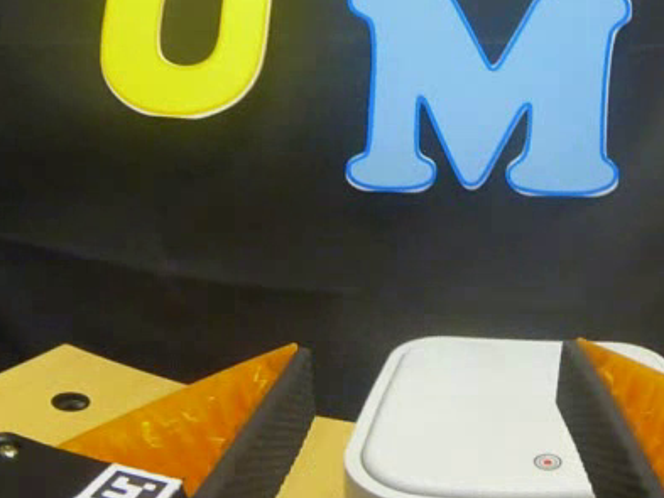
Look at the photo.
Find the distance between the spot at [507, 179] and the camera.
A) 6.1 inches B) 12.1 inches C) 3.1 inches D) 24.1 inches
D)
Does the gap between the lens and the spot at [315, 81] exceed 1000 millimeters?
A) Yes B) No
B)
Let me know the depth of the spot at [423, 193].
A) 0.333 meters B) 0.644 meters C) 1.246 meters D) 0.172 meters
B)
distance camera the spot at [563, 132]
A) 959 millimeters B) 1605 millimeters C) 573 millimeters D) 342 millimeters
C)
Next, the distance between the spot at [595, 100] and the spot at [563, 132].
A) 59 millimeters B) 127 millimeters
A)
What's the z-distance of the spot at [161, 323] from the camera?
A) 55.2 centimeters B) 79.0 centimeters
B)
